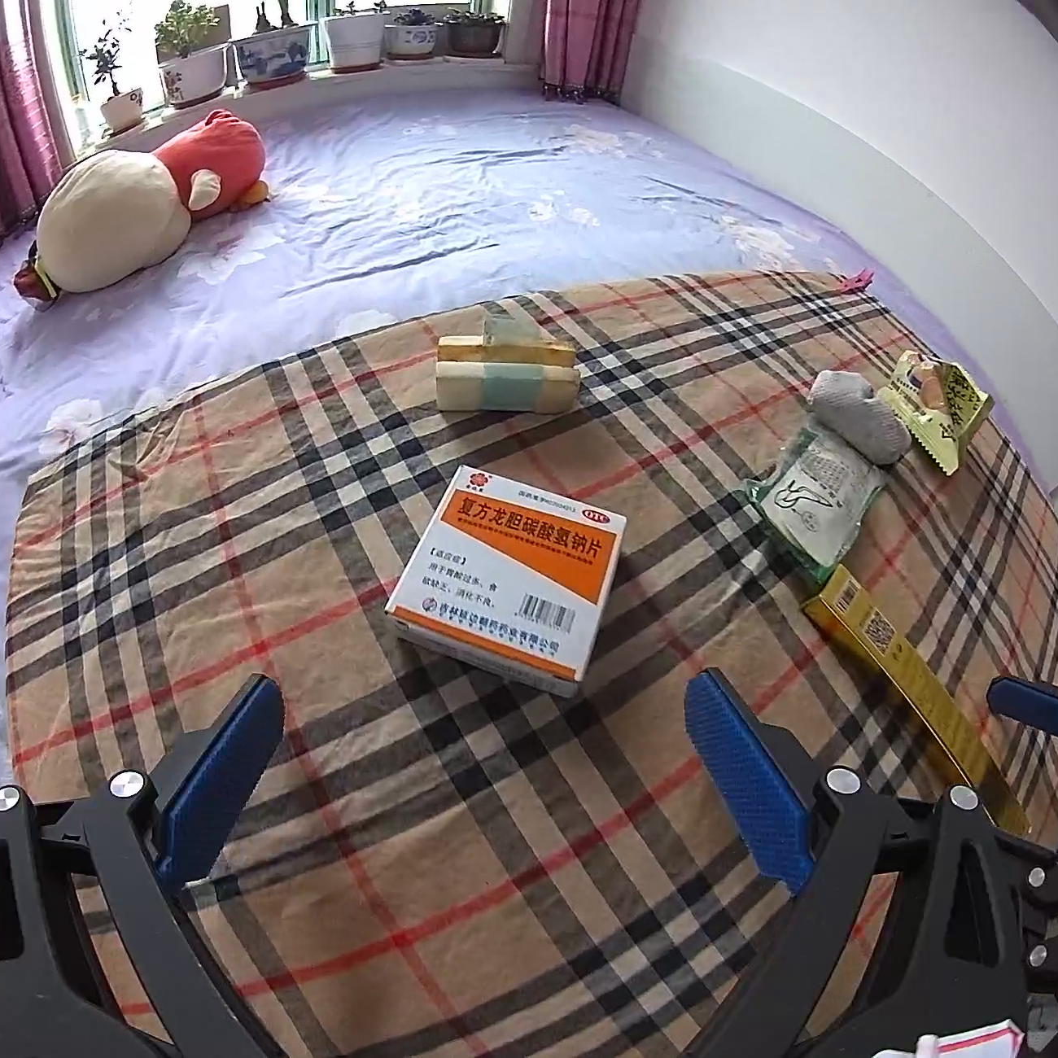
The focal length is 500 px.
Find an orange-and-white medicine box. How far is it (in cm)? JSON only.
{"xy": [507, 574], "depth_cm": 12.3}
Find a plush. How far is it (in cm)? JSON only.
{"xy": [146, 212], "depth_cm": 55.8}
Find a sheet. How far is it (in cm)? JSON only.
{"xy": [448, 203], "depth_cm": 75.8}
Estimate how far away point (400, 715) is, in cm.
11.9
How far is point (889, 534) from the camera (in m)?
0.155
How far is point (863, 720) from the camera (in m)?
0.118
